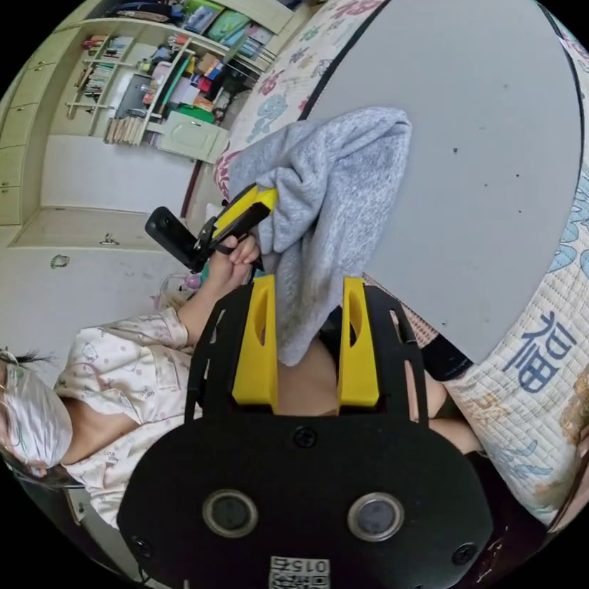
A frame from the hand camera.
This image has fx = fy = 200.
Which is the far one, the surface at [137, 199] or the surface at [429, 194]? surface at [137, 199]
I want to know how far the surface at [239, 378] is from the camera. Measure in inches. 2.7
what's the real distance the surface at [388, 289] to the surface at [429, 194]
Measure in inches. 6.3
Report the depth value at the surface at [147, 194]. Measure in inches. 115.0
Distance of the surface at [444, 356] from camera < 20 inches? Yes.
Could you estimate how far the surface at [390, 247] is from the camera (inches)? 11.2
Taking 5 inches as the threshold, is the surface at [388, 289] beyond it from the camera? Yes.
